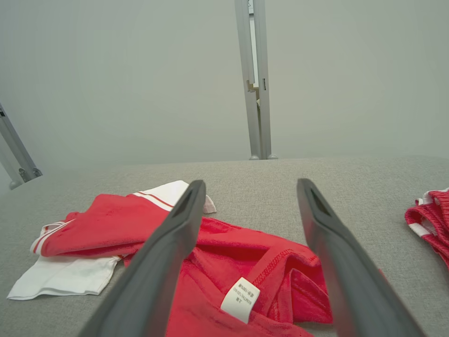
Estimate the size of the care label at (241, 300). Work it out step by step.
Physical size ~ 2.9 cm
Edge pixels: (233, 315), (251, 283)
Size in pixels = sqrt((251 - 233)**2 + (315 - 283)**2) = 37 px
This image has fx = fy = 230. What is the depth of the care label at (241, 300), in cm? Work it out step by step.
Distance = focal length * physical size / size in pixels = 230 * 2.9 / 37 = 18.0 cm
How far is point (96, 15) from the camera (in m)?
0.682
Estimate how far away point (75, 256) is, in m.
0.306
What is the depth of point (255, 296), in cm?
18.3
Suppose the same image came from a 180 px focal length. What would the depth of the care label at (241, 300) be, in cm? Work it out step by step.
Distance = focal length * physical size / size in pixels = 180 * 2.9 / 37 = 14.1 cm
